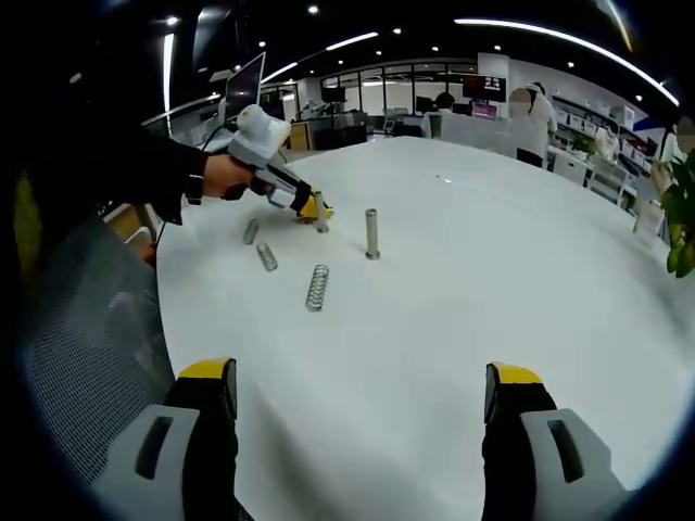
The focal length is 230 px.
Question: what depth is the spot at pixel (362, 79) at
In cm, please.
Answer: 466.0 centimeters

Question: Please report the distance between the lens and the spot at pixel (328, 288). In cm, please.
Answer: 23.3 centimeters

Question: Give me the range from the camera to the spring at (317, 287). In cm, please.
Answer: 23.4 centimeters

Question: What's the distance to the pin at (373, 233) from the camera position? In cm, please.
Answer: 24.5 centimeters

